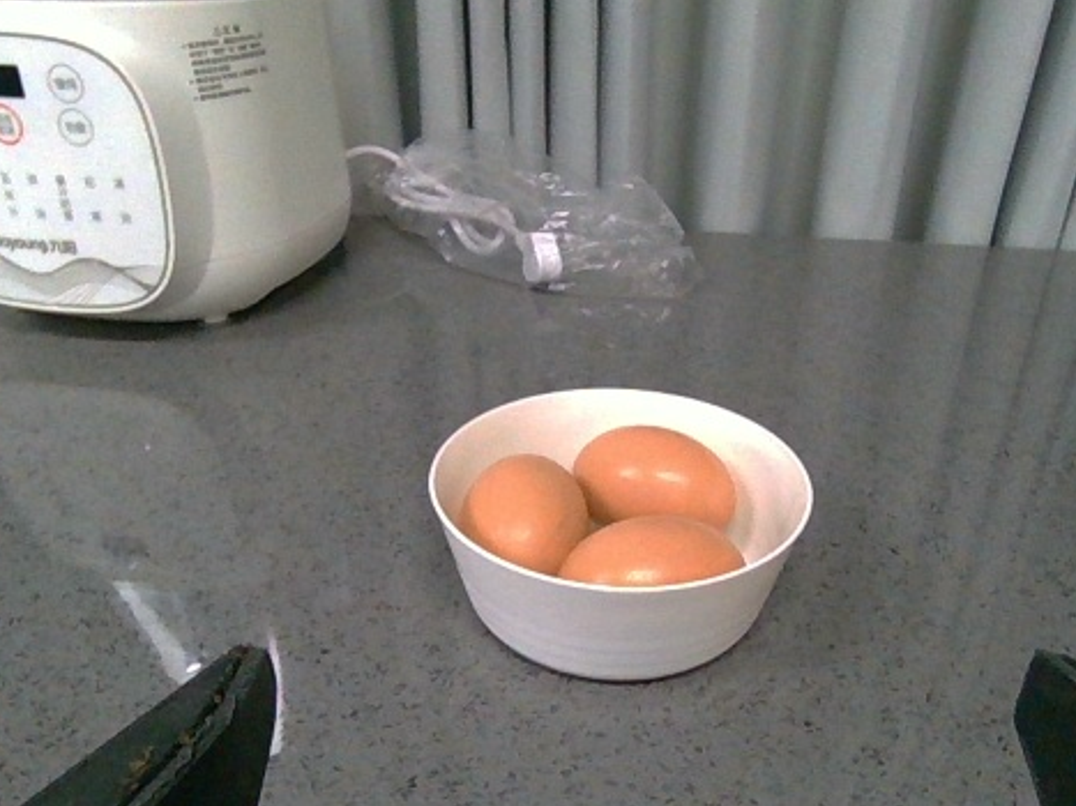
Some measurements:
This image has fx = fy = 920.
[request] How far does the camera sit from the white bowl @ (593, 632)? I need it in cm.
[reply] 25.1
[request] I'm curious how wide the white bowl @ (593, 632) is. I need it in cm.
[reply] 10.3
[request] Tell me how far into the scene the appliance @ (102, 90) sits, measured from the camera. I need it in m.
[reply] 0.407
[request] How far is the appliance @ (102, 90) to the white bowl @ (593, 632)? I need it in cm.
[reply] 34.0
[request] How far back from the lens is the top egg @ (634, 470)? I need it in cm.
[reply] 30.4
